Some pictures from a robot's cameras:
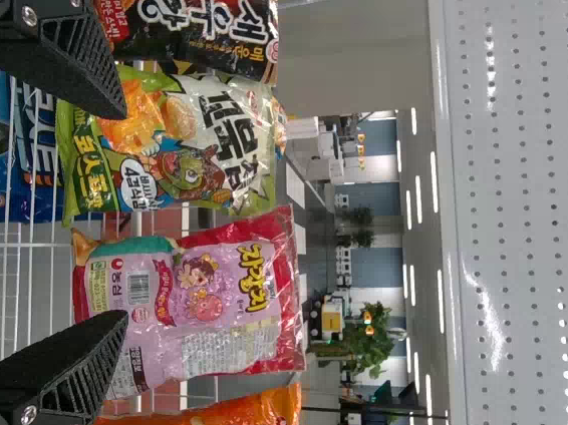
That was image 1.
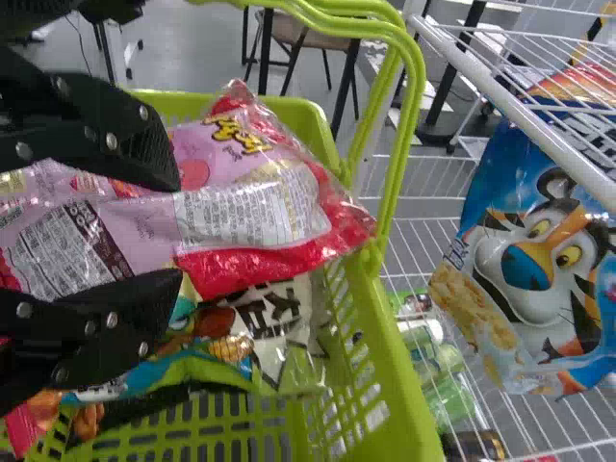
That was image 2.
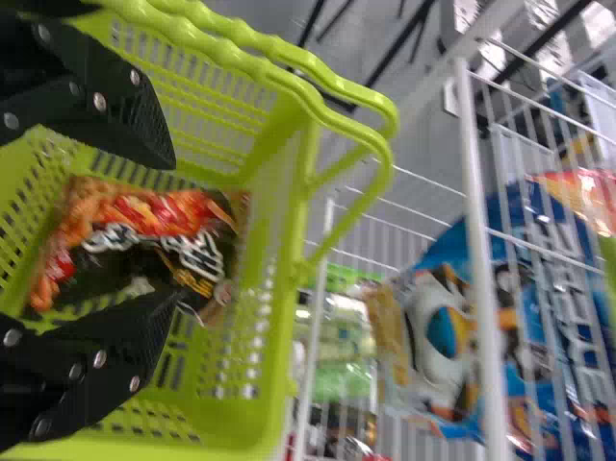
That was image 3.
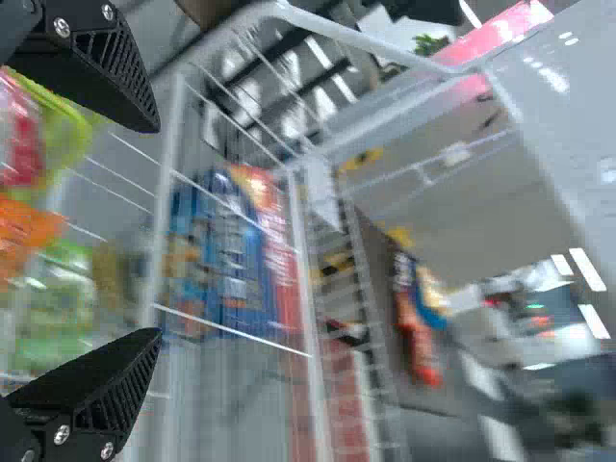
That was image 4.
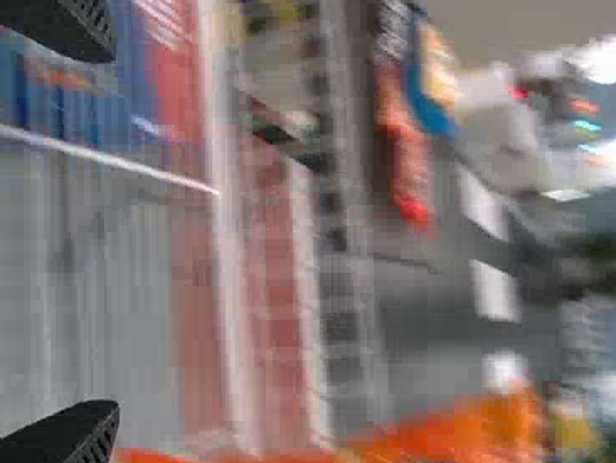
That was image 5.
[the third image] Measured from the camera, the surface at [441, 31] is 89 inches away.
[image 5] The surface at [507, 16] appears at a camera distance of 79 inches.
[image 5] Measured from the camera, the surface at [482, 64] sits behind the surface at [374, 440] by 79 inches.
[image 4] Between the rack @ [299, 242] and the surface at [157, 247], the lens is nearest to the surface at [157, 247].
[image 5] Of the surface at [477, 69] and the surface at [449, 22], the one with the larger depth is the surface at [477, 69].
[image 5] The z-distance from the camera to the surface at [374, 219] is 52 inches.
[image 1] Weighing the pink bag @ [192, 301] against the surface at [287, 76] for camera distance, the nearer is the pink bag @ [192, 301].
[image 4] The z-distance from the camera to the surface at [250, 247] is 21 inches.
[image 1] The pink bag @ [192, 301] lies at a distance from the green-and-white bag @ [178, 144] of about 6 inches.
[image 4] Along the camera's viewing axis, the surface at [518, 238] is 77 inches out.
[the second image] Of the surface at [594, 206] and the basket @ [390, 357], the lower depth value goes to the basket @ [390, 357].
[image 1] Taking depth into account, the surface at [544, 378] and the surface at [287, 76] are 70 inches apart.
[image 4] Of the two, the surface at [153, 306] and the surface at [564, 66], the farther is the surface at [564, 66].
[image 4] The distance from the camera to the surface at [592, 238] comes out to 15 inches.
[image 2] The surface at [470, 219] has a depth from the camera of 17 inches.
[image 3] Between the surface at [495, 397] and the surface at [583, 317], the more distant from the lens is the surface at [583, 317].
